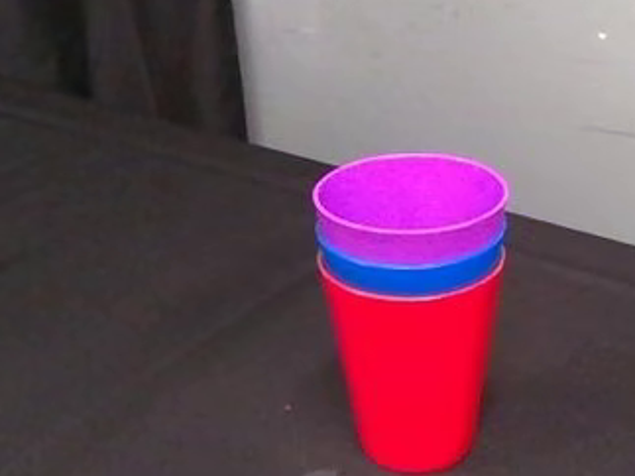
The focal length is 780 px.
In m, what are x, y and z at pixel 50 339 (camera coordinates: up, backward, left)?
(-0.048, -0.386, 0.123)

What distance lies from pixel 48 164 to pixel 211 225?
17.4 cm

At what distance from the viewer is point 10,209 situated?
20.68 inches

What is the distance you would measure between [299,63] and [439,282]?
72.5 centimetres

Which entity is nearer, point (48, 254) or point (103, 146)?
point (48, 254)

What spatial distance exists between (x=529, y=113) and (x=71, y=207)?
0.442 metres

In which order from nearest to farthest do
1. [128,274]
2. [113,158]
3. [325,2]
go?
[128,274], [113,158], [325,2]

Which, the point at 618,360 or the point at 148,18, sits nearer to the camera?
the point at 618,360

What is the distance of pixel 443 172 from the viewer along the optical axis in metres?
0.273

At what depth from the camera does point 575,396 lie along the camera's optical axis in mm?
310

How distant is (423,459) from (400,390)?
1.42 inches

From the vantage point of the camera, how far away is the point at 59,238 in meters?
0.482

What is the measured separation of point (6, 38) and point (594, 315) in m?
0.714

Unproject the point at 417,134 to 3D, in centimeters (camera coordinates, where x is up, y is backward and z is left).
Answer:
(11.4, -85.5, -11.2)

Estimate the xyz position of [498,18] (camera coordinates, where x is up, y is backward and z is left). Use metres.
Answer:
(0.212, -0.735, -0.175)

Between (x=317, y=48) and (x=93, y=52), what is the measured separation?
0.245m

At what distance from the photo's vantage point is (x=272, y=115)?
0.991m

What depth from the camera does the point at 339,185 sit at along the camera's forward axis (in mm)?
269

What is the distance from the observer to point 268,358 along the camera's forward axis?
35.6 cm

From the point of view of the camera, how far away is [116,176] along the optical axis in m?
0.566

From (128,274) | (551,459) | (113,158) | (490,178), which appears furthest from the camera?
(113,158)

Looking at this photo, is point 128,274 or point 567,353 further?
point 128,274

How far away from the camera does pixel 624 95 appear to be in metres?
0.678
